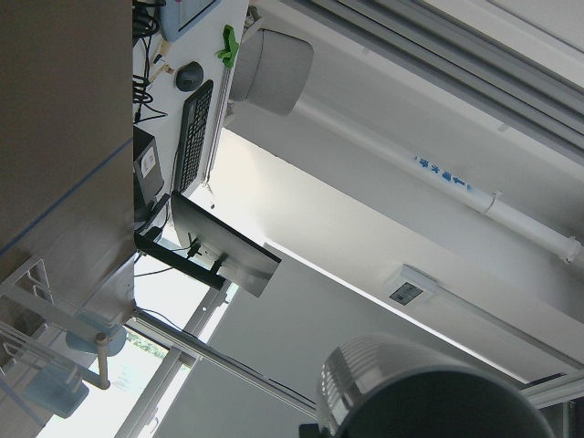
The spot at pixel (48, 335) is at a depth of 85.6 cm.
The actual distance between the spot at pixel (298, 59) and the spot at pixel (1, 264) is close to 166.7 cm.
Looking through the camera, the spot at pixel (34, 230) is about 63.0 cm away.
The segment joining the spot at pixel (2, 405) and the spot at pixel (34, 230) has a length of 44.6 cm.
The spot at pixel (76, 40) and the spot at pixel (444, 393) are 54.2 cm apart.
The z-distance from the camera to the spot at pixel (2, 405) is 83.1 cm.
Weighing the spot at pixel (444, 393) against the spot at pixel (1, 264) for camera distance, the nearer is the spot at pixel (444, 393).
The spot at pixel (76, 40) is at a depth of 50.8 cm.
